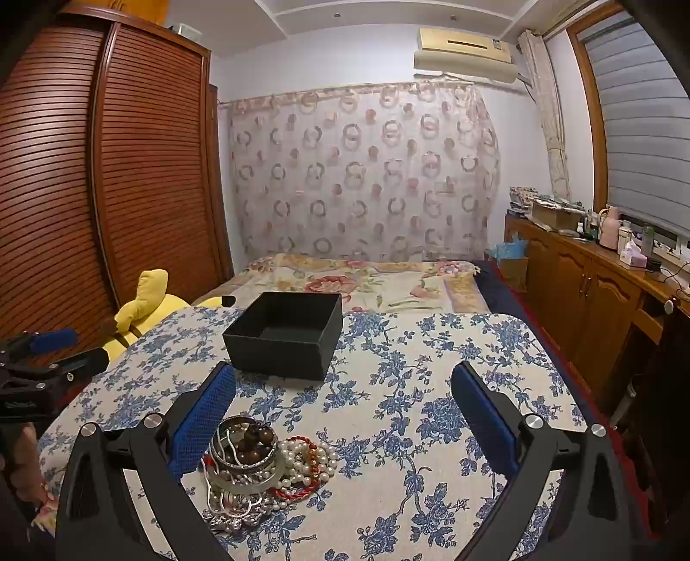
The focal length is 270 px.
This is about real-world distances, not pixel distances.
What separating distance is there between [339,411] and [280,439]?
68 millimetres

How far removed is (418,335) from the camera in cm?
37.6

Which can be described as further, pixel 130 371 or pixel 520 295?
pixel 520 295

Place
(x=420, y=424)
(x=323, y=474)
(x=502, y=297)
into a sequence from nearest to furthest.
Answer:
(x=323, y=474) < (x=420, y=424) < (x=502, y=297)

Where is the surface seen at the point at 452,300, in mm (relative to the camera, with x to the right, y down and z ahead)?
(465, 37, 1065)

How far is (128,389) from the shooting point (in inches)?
10.77

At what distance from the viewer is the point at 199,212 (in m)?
1.210

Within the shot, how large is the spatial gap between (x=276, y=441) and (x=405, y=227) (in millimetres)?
2113

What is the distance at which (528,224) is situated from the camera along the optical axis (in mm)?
1562

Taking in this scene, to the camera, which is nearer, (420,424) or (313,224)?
(420,424)

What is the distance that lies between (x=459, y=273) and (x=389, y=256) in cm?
98.2

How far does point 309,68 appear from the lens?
168.0 centimetres

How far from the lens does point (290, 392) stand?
289 millimetres

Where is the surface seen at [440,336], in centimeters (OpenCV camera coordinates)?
(14.2, 6.6, 36.7)

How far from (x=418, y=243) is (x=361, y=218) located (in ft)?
1.728

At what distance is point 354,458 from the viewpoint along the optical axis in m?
0.206

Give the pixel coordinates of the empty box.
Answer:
(285, 337)

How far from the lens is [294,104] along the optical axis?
1.819m
